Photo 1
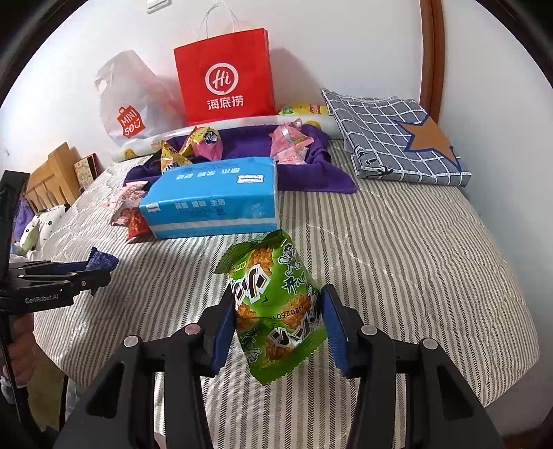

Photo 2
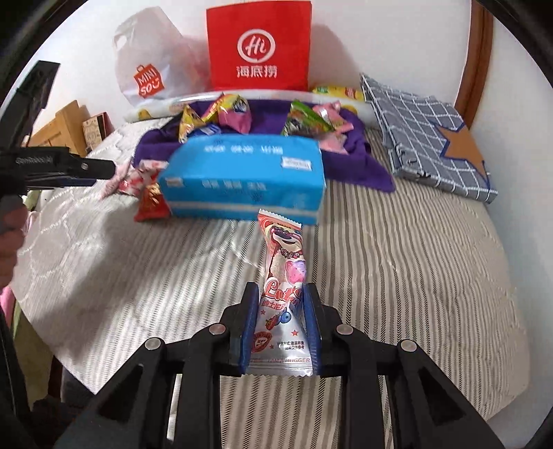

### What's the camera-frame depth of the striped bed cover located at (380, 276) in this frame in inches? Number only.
7.0

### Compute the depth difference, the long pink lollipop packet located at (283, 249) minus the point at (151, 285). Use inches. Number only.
-1.3

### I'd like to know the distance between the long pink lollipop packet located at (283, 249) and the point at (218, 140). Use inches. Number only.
5.8

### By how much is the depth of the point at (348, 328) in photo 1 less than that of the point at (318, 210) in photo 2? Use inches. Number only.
4.5

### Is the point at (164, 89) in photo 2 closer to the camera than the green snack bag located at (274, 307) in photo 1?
no

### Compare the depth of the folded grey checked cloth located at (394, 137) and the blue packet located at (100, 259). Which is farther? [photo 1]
folded grey checked cloth

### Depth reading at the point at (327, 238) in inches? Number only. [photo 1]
9.0

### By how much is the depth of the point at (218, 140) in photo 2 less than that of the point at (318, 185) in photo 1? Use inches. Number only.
3.2

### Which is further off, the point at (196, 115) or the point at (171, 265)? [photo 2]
point at (196, 115)

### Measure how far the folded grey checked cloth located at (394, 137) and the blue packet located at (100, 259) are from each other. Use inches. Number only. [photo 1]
20.3

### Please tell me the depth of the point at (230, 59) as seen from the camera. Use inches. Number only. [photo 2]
13.7

